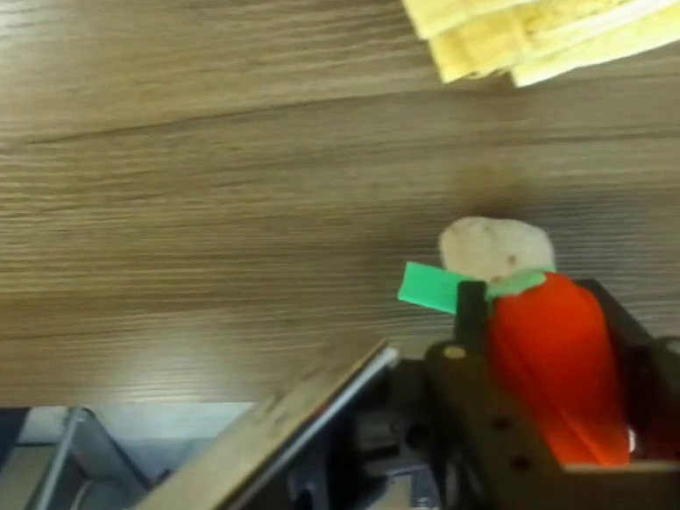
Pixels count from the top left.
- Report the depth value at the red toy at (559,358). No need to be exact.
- about 14 centimeters
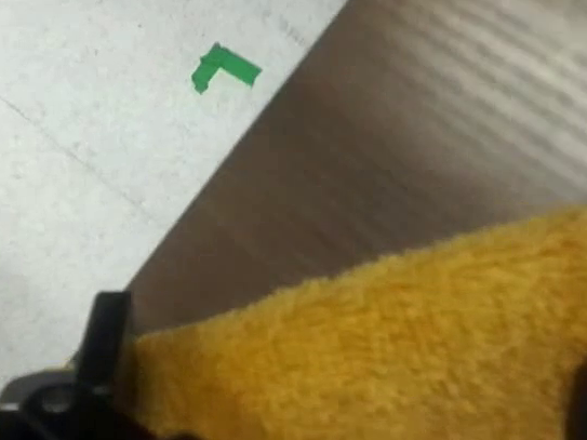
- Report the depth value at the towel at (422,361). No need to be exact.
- about 14 centimeters
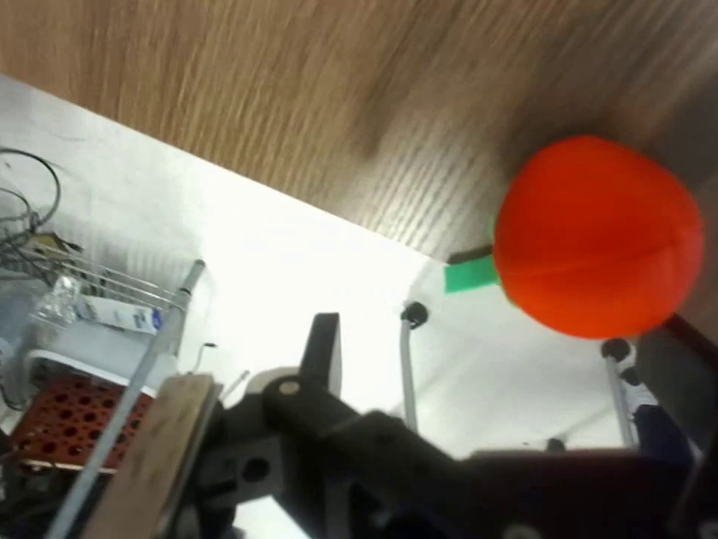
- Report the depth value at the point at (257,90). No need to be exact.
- about 16 centimeters
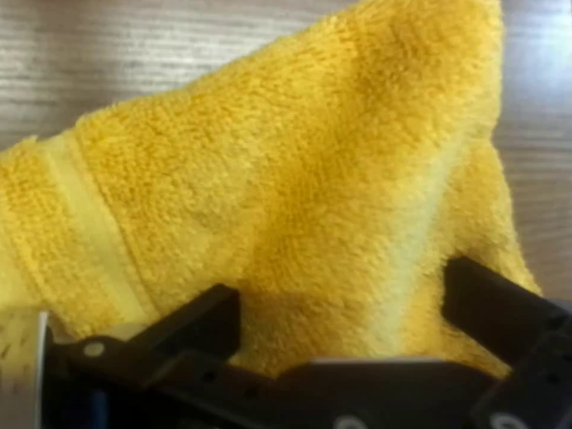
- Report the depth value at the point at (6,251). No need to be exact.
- about 12 centimeters
